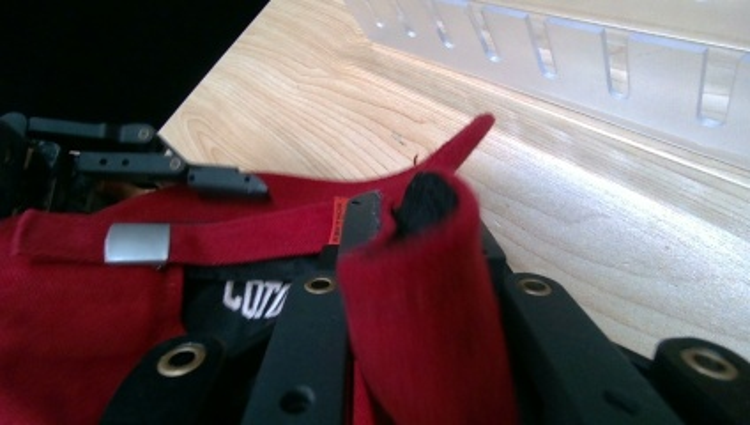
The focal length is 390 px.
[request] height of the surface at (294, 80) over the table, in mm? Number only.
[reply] 0
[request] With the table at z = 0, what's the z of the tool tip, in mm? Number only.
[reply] 114
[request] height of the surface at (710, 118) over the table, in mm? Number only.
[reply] 31
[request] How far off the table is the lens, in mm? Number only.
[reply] 209
